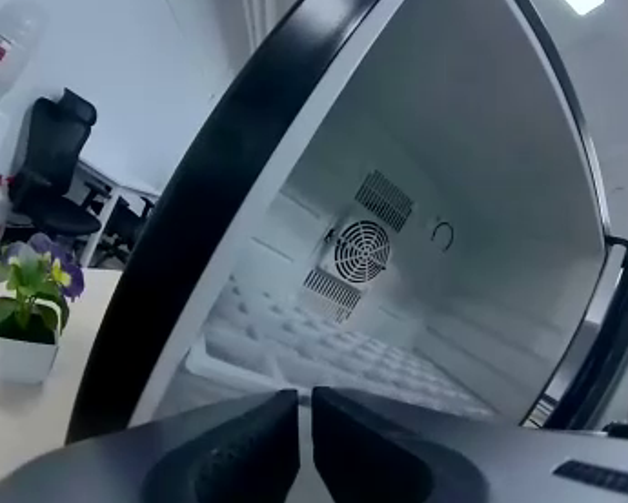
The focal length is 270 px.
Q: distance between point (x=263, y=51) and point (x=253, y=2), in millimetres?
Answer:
About 3175mm apart.
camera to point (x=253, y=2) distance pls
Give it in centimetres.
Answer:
The depth is 210.2cm.
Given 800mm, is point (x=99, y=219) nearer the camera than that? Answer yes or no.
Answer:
No
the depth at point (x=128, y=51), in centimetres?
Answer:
That's 170.1cm.
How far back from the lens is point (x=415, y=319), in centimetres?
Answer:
Somewhere near 41.7cm.
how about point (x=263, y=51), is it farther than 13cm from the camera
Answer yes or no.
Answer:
No
